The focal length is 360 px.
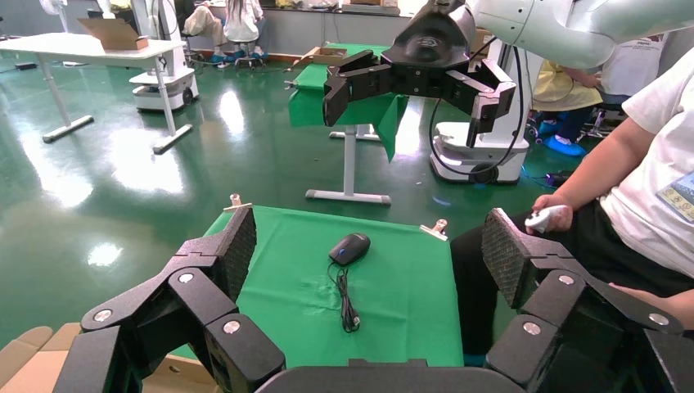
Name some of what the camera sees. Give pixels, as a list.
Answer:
- small black oval mouse (349, 247)

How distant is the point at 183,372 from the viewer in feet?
1.661
